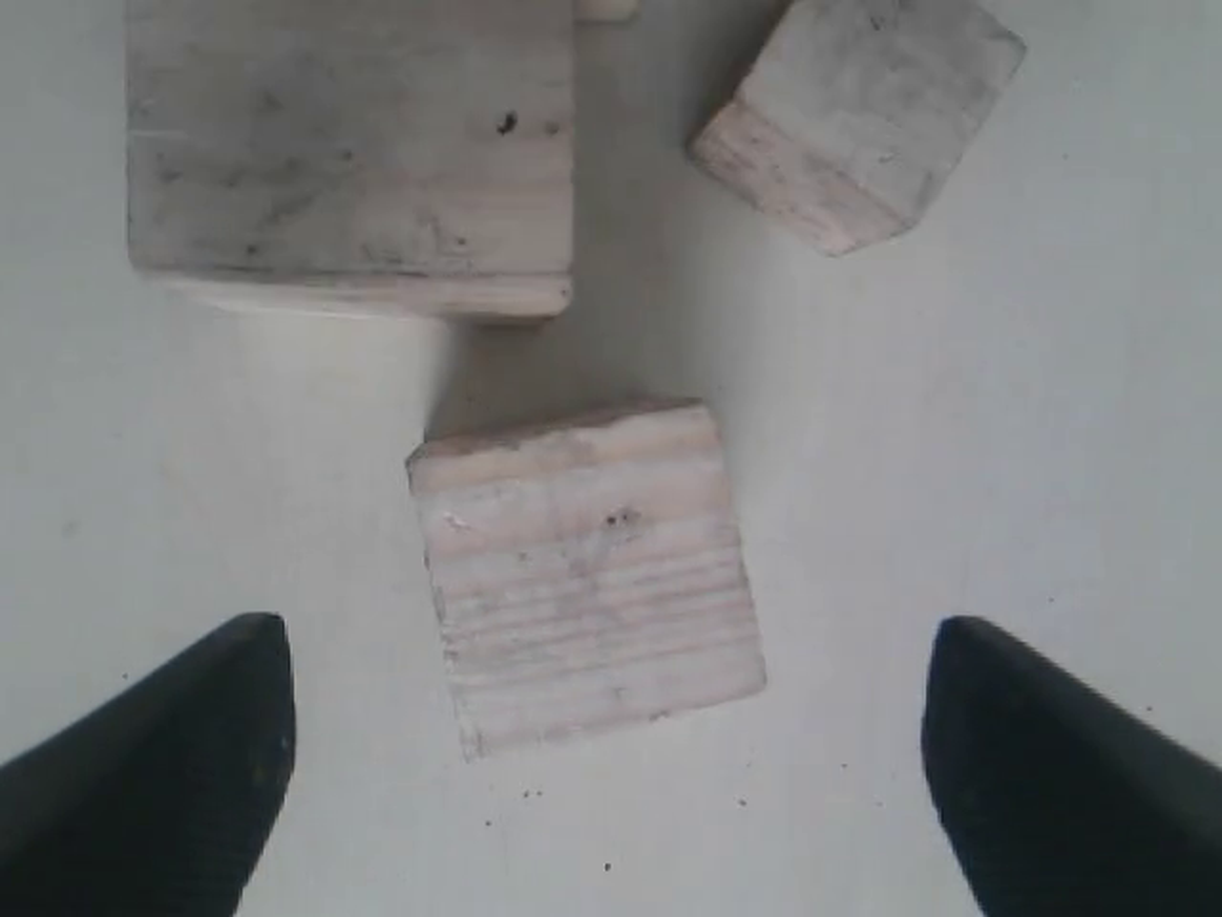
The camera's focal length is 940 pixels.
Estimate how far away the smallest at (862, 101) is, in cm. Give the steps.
Actual span ≈ 4.0 cm
Edge pixels: (769, 37), (954, 165)
Apparent span = √((954 - 769)² + (165 - 37)²) = 225 px
Distance from the camera = focal length · actual span / apparent span = 940 · 4.0 / 225 = 16.7 cm
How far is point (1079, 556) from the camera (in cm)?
21.6
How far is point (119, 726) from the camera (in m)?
0.088
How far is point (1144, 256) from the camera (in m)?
0.215
